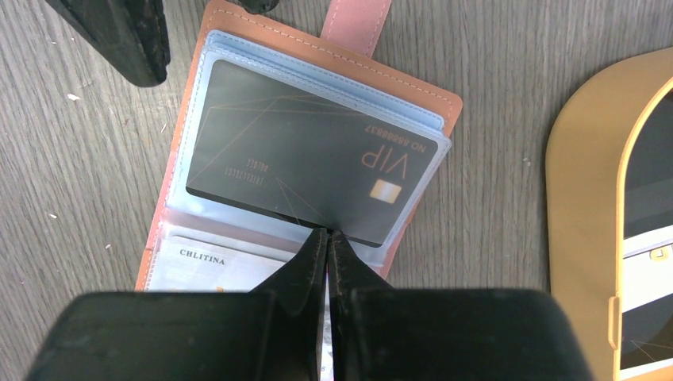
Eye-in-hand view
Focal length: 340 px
(1) What distance is point (x=412, y=73) from the camera at?
A. 6.6 centimetres
B. 29.0 centimetres
C. 60.8 centimetres
D. 13.9 centimetres
Solution: D.
(2) Under 7 centimetres from the camera, point (x=644, y=276)?
A. Yes
B. No
Solution: B.
(3) I'm trying to figure out if point (x=651, y=148) or point (x=264, y=70) is closer to the camera. Which?
A. point (x=264, y=70)
B. point (x=651, y=148)
Solution: A.
(4) So how far away from us is point (x=244, y=150) in this picture?
A. 26.9 centimetres
B. 12.7 centimetres
Solution: B.
(5) What's the depth to point (x=382, y=25)?
A. 13.1 centimetres
B. 6.2 centimetres
Solution: A.
